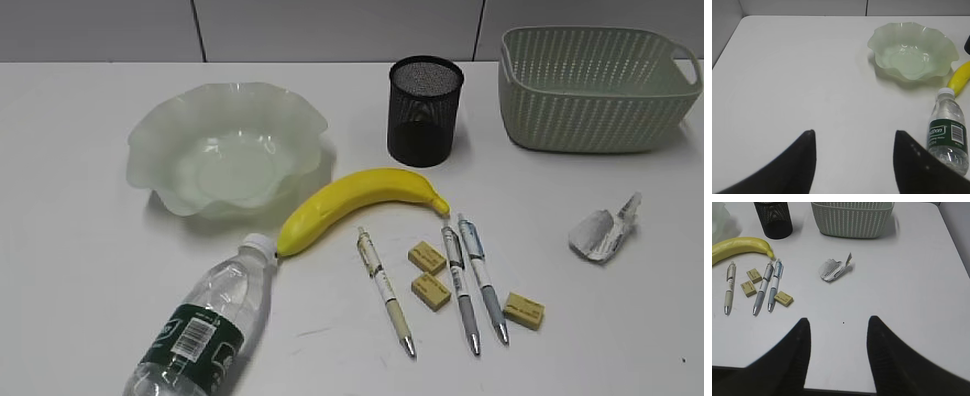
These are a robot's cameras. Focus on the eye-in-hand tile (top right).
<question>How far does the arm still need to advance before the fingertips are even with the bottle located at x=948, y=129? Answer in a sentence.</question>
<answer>That'd be 0.203 metres.</answer>
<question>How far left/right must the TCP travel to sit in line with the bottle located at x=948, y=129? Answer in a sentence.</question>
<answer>That's 0.157 metres to the right.</answer>
